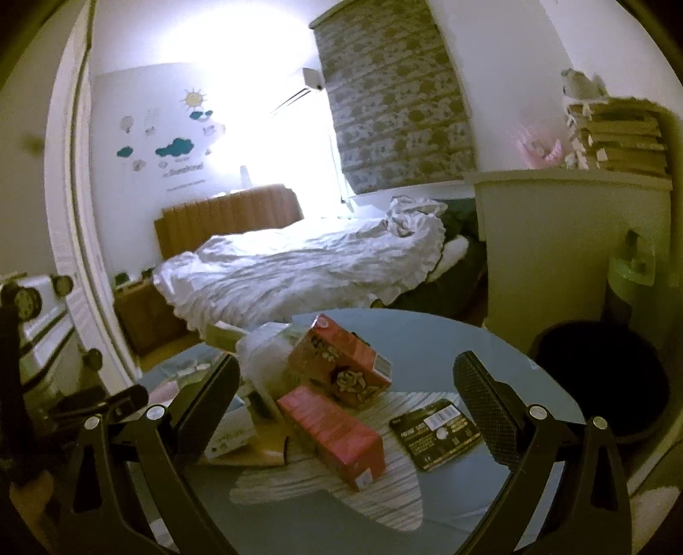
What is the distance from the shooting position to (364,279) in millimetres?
811

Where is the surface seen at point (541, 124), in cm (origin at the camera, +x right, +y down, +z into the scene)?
(123.3, -100.0, 104.5)

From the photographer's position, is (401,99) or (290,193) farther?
(290,193)

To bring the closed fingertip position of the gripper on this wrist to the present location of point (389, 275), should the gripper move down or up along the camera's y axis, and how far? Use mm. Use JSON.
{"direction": "up", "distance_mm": 73}

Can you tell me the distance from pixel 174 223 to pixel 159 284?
0.673 meters

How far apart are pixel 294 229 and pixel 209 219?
2.718ft

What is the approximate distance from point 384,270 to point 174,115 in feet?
8.378

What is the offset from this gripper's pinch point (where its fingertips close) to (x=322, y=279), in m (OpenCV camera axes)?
(-0.061, -0.055, 0.641)

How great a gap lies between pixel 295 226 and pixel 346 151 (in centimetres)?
87.1

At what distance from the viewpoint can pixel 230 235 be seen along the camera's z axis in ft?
7.277

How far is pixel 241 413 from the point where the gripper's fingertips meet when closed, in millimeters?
140

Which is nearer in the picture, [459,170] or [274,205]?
[459,170]

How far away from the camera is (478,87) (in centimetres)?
120.6

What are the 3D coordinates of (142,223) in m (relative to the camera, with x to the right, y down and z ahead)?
(-1.784, -0.562, 1.803)

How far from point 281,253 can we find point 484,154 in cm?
149.9

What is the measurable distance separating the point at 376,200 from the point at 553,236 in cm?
179.7

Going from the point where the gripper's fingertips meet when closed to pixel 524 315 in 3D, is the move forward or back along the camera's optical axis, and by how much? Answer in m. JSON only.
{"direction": "forward", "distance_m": 0.448}

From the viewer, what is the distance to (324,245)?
173.1 cm

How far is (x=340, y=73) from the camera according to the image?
5.926 ft

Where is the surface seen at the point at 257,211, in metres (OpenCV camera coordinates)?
(-0.872, -0.754, 2.512)

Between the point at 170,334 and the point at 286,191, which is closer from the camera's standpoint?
the point at 170,334

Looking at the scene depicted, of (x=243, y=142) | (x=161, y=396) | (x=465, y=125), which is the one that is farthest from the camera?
(x=243, y=142)

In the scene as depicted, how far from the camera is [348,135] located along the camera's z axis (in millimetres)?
2055

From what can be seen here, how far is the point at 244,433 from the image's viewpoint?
205 millimetres

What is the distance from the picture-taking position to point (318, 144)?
2317 mm

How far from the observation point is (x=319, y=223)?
2333mm

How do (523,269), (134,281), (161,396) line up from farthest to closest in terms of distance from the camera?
(134,281)
(523,269)
(161,396)
